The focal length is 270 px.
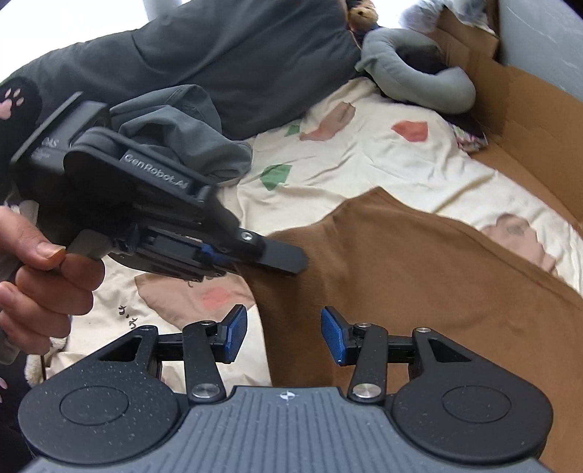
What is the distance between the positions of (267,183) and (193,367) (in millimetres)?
439

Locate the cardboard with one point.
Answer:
(531, 126)

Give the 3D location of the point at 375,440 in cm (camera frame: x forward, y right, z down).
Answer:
(4.0, 1.6, 3.9)

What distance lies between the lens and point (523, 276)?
266mm

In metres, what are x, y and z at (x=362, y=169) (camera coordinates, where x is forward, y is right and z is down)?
(0.472, 0.127, -0.122)

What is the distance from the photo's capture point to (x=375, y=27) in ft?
1.900

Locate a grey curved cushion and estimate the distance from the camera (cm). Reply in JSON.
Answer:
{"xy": [421, 78], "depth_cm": 47.2}

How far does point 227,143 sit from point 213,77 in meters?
0.218

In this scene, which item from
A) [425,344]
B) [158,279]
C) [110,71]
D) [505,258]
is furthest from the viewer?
[110,71]

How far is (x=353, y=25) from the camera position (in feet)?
1.886

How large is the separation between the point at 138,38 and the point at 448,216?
764 millimetres

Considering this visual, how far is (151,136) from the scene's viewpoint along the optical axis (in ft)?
1.402

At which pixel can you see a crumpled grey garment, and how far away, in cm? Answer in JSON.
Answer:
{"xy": [188, 129], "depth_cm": 43.7}

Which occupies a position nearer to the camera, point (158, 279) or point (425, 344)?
point (425, 344)

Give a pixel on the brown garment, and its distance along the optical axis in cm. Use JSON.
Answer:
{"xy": [421, 284], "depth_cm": 29.2}

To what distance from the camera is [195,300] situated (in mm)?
345

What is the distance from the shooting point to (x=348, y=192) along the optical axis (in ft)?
1.441

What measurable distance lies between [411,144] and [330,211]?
0.761 ft

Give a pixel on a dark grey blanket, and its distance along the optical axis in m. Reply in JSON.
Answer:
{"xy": [236, 59], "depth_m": 0.530}

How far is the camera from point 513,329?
0.225 metres

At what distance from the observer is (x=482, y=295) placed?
265mm

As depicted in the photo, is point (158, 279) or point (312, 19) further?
point (312, 19)

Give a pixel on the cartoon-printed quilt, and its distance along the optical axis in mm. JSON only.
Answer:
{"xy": [365, 163], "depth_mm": 481}
